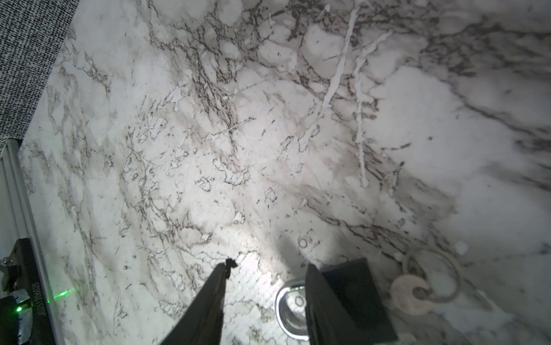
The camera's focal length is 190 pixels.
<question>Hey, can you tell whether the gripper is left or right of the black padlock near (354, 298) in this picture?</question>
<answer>left</answer>
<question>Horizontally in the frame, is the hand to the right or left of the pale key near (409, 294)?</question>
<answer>left</answer>
